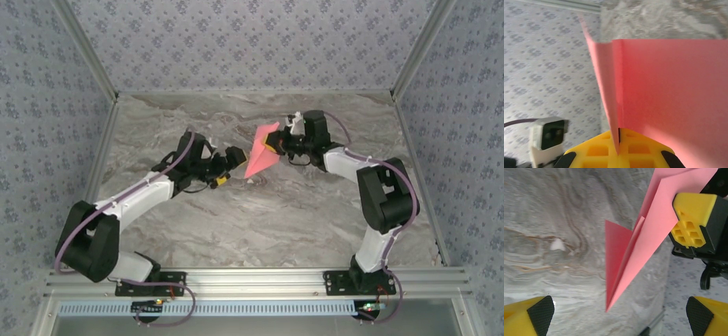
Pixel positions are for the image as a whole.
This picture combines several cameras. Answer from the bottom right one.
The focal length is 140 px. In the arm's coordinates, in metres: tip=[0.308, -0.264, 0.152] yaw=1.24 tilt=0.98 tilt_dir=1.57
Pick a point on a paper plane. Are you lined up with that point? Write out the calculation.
Paper plane: pixel (644, 248)
Where the gripper would land if lowered straight down: (530, 269)
Offset right in the picture ≈ 0.039 m
Offset up in the picture ≈ 0.034 m
Picture right, in the arm's axes = (cos(yaw), sin(yaw)) = (cos(1.24), sin(1.24)) = (0.325, 0.946)
Picture up, in the arm's axes = (-sin(yaw), cos(yaw)) = (-0.946, 0.325)
Move = offset right * picture right + offset up * picture up = 0.039 * (0.325, 0.946) + 0.034 * (-0.946, 0.325) = (-0.019, 0.048) m
New position = tip + move = (0.308, -0.264) + (-0.019, 0.048) = (0.289, -0.216) m
Length of the move = sqrt((-0.019)^2 + 0.048^2) = 0.052 m
Lined up (within 0.02 m)? 0.052 >= 0.02, so no
